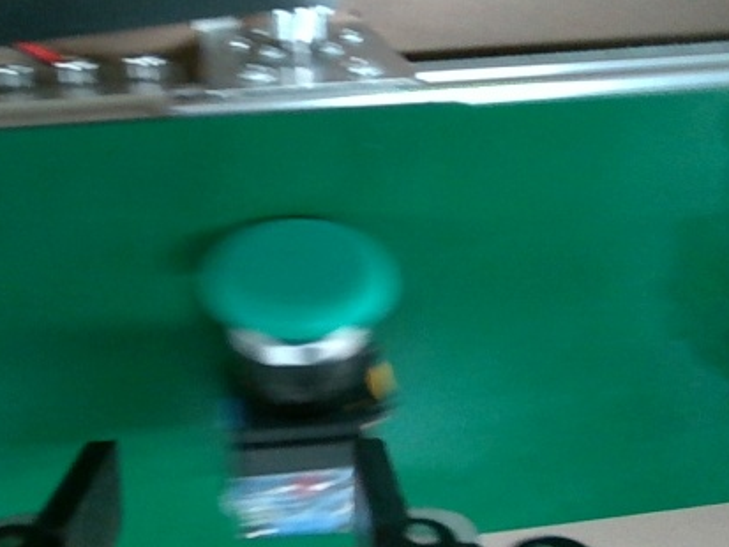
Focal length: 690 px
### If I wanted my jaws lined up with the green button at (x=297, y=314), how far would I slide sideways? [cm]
Centering the tool tip on the green button at (x=297, y=314) calls for a sideways translation of 1.4 cm right.

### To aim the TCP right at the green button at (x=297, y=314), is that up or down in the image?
In image space, the end effector points at the green button at (x=297, y=314) after moving up.

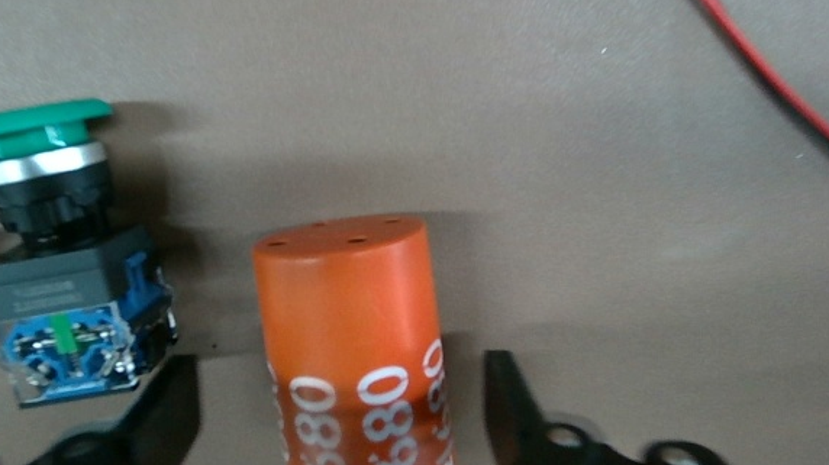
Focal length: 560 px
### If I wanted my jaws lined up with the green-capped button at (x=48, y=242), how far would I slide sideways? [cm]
Centering the tool tip on the green-capped button at (x=48, y=242) calls for a sideways translation of 7.7 cm left.

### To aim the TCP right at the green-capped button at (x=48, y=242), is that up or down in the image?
In image space, the end effector points at the green-capped button at (x=48, y=242) after moving up.

